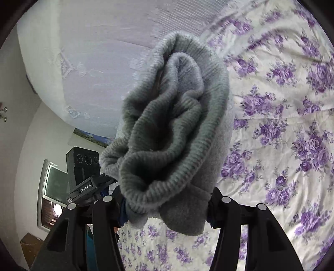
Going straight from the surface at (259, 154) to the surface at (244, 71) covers 16 centimeters.
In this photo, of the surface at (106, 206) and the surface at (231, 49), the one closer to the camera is the surface at (106, 206).
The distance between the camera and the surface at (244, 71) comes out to 20 centimeters.
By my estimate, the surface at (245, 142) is 22 centimeters from the camera.
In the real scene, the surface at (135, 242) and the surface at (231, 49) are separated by 74 centimeters, point to point.
